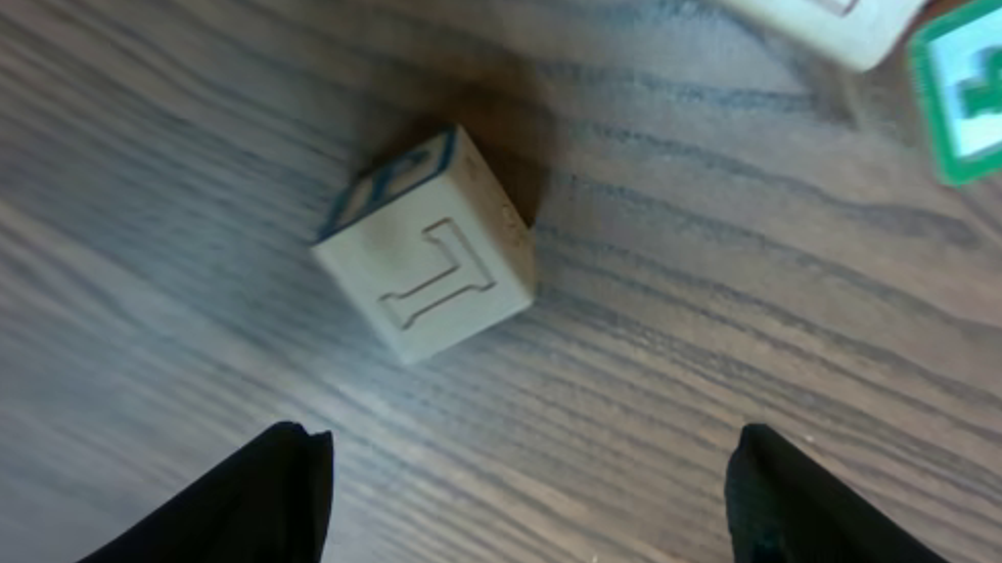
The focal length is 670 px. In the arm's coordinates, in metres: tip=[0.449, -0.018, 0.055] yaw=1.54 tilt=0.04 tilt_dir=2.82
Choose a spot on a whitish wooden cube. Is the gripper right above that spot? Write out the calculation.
Whitish wooden cube: pixel (424, 248)
Spot straight below the gripper: (499, 335)
Error right in the picture: about -0.013 m
Error up in the picture: about 0.018 m
Picture right, in the arm's axes = (cos(yaw), sin(yaw)) = (cos(1.54), sin(1.54)) = (0.031, 1.000)
Picture up, in the arm's axes = (-sin(yaw), cos(yaw)) = (-1.000, 0.031)
Move = error right * picture right + error up * picture up = -0.013 * (0.031, 1.000) + 0.018 * (-1.000, 0.031) = (-0.018, -0.012) m
Goal = tip + move = (0.449, -0.018) + (-0.018, -0.012) = (0.431, -0.030) m
Length of the move = sqrt((-0.018)^2 + (-0.012)^2) = 0.022 m
Lined up (within 0.02 m)? 0.022 >= 0.02, so no
